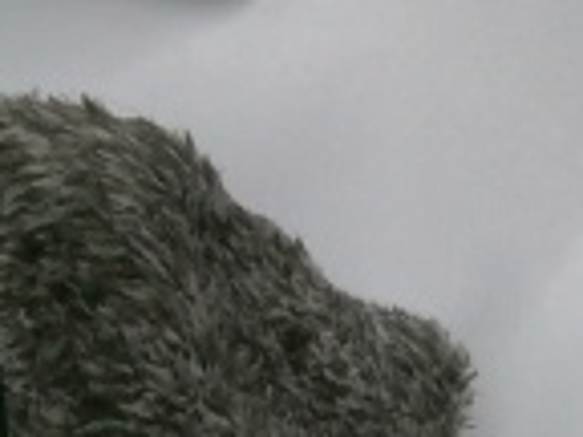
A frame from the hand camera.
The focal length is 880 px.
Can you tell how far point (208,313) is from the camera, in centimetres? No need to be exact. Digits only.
12

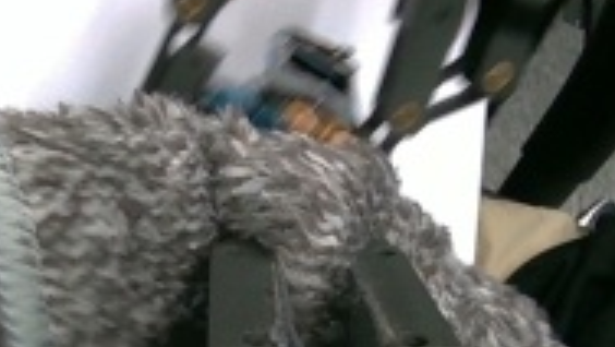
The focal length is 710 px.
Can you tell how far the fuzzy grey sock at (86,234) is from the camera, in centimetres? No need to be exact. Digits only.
9

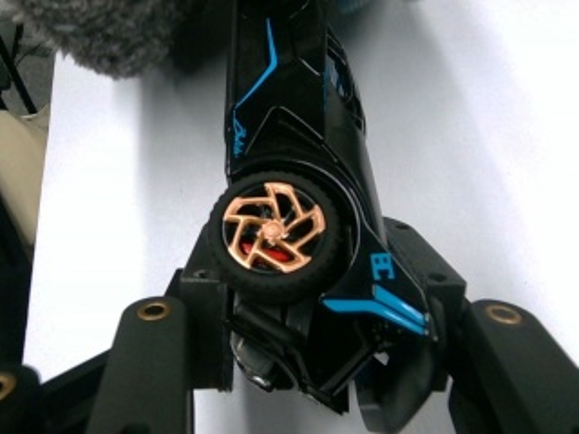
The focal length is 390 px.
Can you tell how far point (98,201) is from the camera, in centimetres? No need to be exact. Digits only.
14

